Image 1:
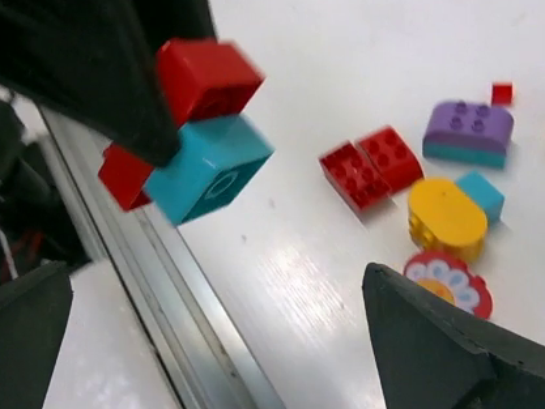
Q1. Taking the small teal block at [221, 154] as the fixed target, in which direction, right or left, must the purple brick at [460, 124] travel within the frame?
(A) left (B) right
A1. A

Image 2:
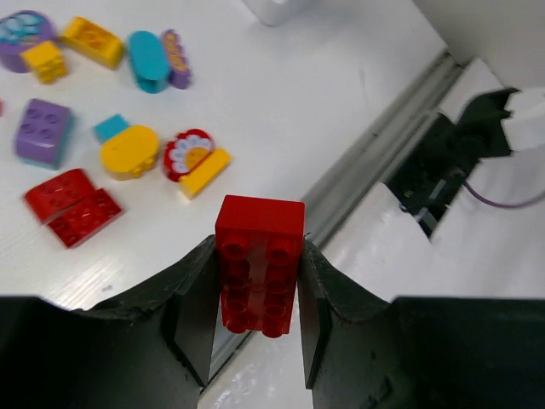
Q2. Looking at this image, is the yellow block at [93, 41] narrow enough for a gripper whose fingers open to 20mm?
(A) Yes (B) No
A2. B

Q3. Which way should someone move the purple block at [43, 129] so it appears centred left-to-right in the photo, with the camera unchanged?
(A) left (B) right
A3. B

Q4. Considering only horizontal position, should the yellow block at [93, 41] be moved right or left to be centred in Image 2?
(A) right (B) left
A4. A

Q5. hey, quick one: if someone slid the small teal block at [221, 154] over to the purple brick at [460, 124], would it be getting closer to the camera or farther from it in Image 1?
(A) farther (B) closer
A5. A

